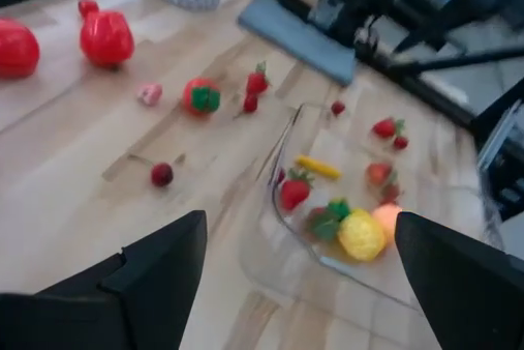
Input: Operator question: how far should I jog the arm left/right and up/down to center on the yellow toy lemon at (x=363, y=239)?
Output: 8.8 cm right, 14.3 cm down.
Input: gripper pushed 12 cm where it points... still short of the yellow toy lemon at (x=363, y=239)?
Output: Yes.
